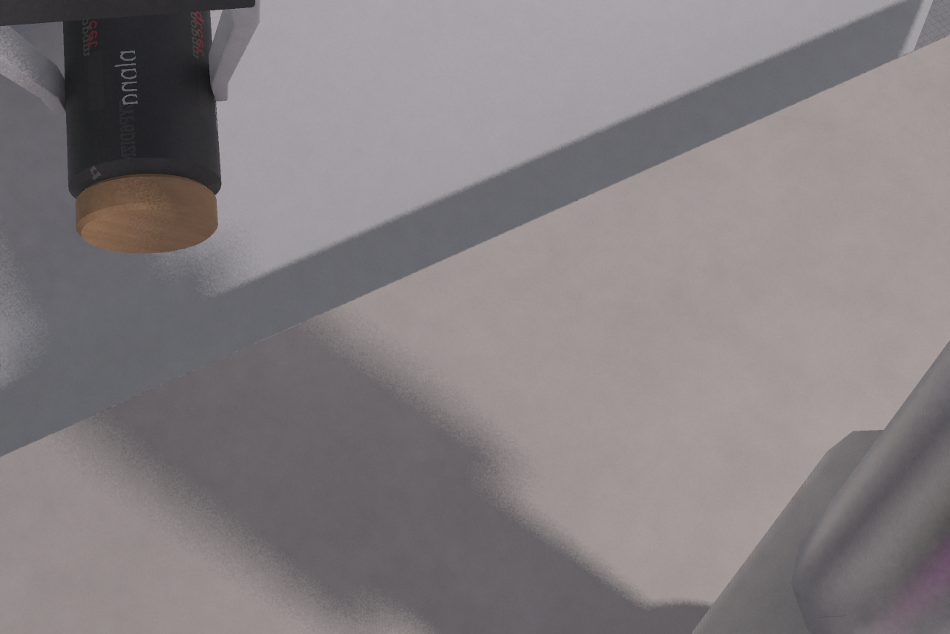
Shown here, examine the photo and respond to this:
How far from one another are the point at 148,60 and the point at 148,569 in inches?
11.17

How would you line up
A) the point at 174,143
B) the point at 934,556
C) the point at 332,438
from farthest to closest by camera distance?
the point at 332,438 → the point at 174,143 → the point at 934,556

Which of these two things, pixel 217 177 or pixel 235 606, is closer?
pixel 217 177

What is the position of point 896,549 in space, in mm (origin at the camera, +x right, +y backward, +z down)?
(113, -364, 63)

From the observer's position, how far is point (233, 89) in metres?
0.734

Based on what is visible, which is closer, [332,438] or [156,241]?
[156,241]

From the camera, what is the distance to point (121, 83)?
541 mm

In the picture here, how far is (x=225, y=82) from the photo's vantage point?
557 mm

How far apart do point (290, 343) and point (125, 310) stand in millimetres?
120

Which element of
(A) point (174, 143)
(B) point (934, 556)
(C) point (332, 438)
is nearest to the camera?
(B) point (934, 556)

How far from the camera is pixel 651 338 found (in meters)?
0.784

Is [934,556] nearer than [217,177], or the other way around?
[934,556]

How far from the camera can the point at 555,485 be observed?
0.730 meters

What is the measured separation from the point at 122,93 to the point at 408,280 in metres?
0.292

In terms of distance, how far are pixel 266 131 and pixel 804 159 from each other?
34.1 centimetres

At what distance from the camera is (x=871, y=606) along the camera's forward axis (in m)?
0.388

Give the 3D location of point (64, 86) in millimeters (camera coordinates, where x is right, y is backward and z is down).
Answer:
(-173, -567, -97)

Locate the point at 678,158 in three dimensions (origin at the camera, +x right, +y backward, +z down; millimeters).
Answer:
(130, -861, -101)

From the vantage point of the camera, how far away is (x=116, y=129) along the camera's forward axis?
536mm

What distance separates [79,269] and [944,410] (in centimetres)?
56.9

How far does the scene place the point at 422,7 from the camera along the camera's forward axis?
76.1 centimetres

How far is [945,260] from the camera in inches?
32.21

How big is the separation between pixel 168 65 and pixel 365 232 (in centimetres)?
35.3
